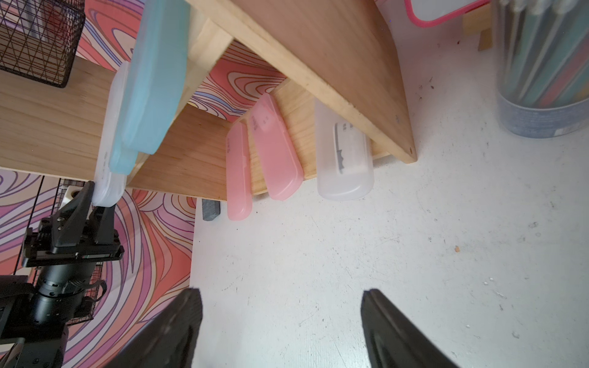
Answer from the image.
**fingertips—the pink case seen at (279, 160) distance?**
283 mm

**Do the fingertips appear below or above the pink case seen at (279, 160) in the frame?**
below

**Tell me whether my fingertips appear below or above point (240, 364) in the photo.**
above

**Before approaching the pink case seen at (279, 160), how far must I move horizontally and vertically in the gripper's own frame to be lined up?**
left: 12 mm / down: 40 mm

